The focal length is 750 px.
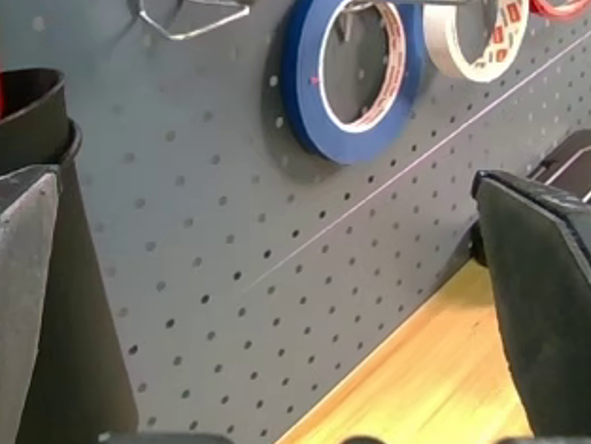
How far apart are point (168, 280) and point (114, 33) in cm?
12.9

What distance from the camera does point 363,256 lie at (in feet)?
1.64

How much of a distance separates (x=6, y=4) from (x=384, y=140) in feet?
0.83

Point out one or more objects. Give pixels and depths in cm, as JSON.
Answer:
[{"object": "metal hook", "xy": [182, 10], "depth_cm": 33.3}]

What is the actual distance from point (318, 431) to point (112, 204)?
9.04 inches

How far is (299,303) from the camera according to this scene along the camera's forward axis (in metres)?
0.46

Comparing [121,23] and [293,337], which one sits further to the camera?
[293,337]

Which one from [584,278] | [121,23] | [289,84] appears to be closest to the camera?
[584,278]

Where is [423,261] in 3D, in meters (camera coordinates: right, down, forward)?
(0.092, 0.028, 0.563)

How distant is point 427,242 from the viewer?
1.841 ft

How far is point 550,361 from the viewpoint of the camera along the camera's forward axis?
0.10m

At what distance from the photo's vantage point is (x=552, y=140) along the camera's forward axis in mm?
684

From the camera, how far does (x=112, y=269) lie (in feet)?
1.14

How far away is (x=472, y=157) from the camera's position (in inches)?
22.82

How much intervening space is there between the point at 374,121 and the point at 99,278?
25.9 centimetres

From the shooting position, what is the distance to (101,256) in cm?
33.9

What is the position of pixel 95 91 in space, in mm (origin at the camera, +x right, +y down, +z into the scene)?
(-86, -56, 311)

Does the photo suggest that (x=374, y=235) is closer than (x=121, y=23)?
No
